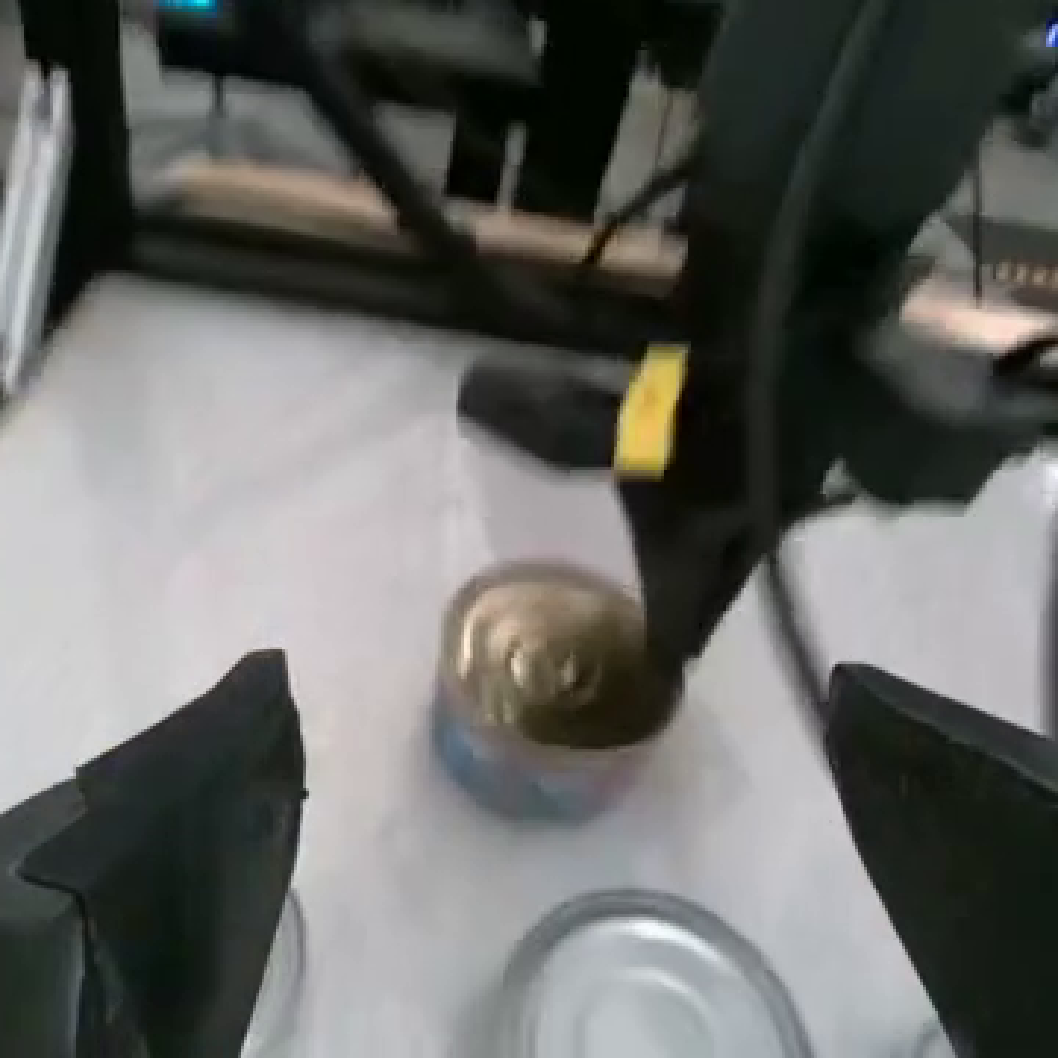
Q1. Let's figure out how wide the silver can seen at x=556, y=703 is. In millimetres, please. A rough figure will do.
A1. Around 80 mm

